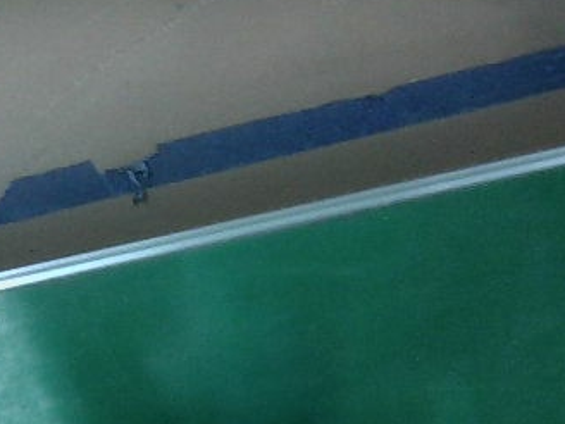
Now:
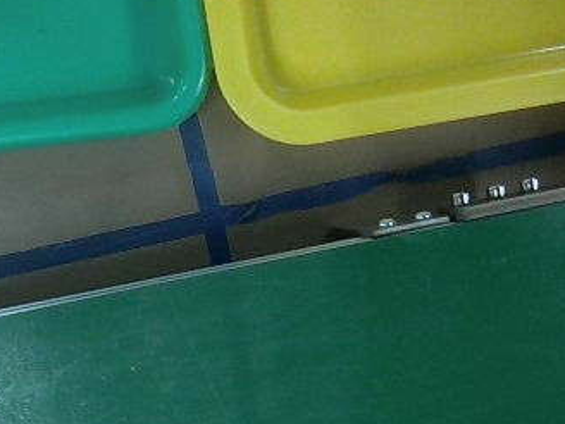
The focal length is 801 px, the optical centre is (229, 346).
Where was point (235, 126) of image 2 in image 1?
out of view
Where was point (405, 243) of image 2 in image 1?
out of view
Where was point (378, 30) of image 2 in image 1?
out of view
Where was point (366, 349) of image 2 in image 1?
out of view
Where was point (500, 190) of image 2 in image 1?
out of view
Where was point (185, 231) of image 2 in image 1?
out of view
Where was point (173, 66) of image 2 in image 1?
out of view
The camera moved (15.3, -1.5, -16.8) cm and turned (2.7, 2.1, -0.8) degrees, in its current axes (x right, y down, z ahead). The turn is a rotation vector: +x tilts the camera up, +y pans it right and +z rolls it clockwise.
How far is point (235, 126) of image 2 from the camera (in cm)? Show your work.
Same point in image 1: out of view, so can't triangulate
Depth by eye: about 36.4 cm
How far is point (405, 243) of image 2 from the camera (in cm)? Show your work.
Same point in image 1: out of view, so can't triangulate
Depth by eye: about 31.1 cm
